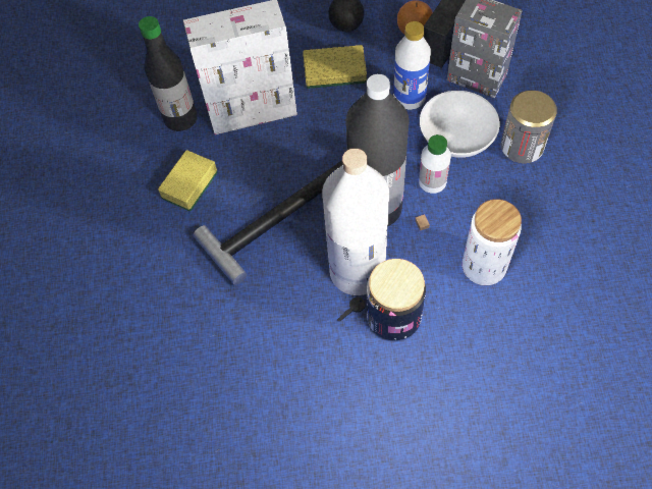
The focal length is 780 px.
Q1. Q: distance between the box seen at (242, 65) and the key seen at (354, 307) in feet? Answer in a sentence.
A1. The box seen at (242, 65) and the key seen at (354, 307) are 1.4 feet apart.

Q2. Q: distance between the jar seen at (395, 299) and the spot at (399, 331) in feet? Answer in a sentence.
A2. The jar seen at (395, 299) and the spot at (399, 331) are 0.3 feet apart.

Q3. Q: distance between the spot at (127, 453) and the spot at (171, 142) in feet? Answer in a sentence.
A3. The spot at (127, 453) and the spot at (171, 142) are 1.8 feet apart.

